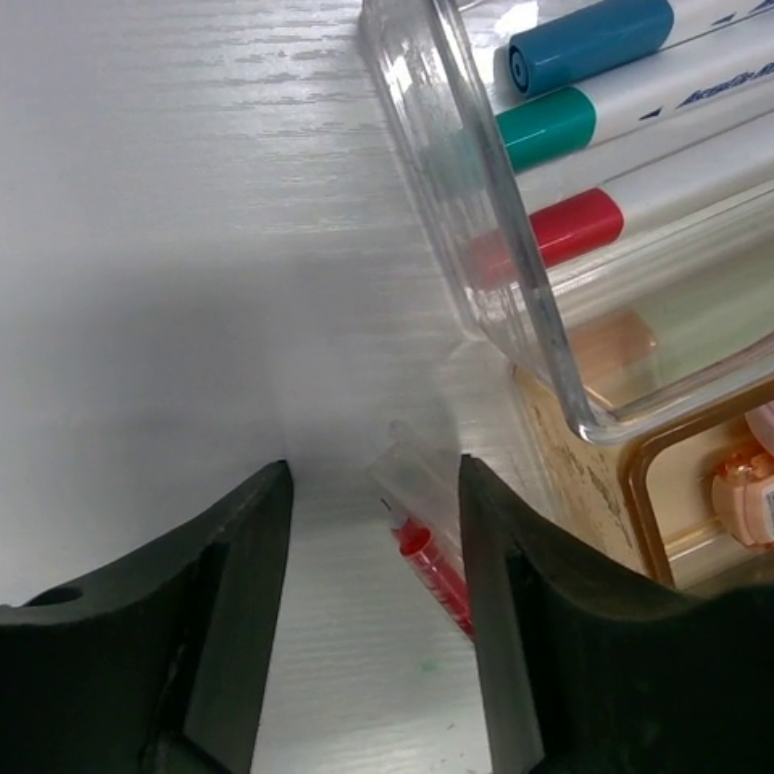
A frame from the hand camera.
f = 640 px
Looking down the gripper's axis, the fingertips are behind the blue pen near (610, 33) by 5.1 centimeters.
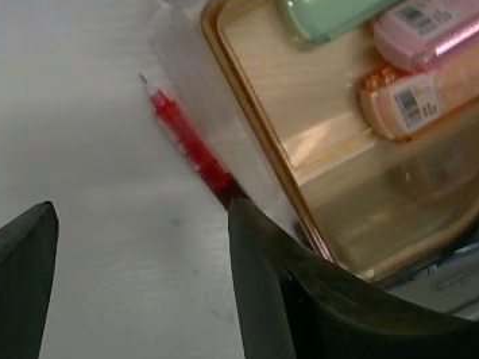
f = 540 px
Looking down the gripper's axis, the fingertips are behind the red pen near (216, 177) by 3.6 centimeters.
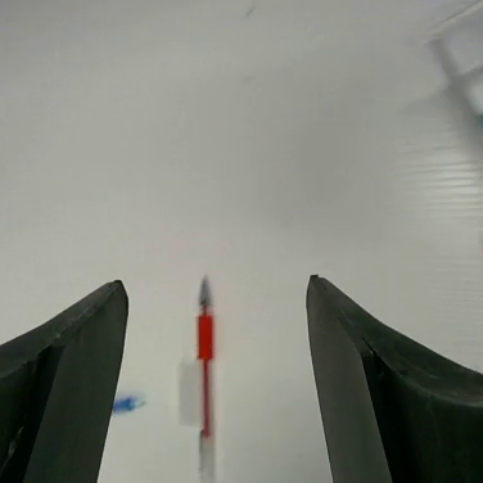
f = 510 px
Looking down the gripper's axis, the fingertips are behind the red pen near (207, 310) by 10.0 centimeters.
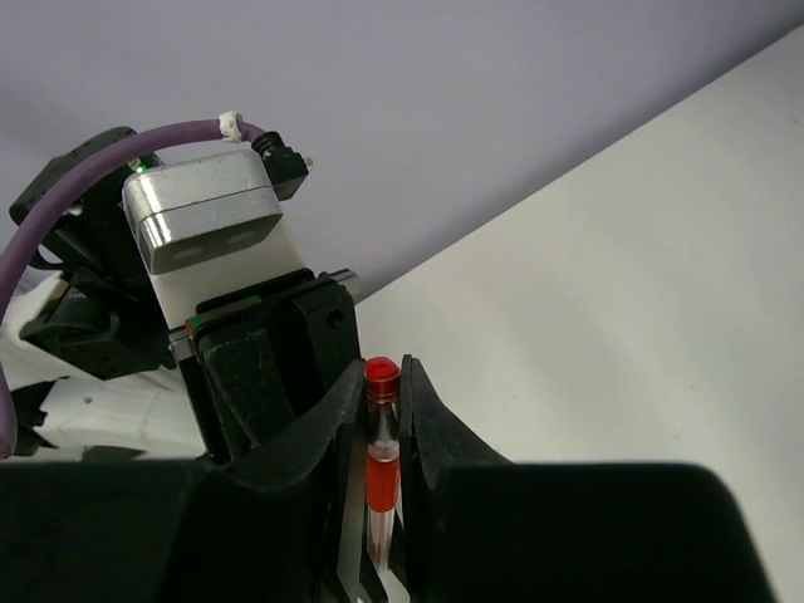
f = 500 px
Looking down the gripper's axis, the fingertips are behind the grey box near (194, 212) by 3.4 centimeters.
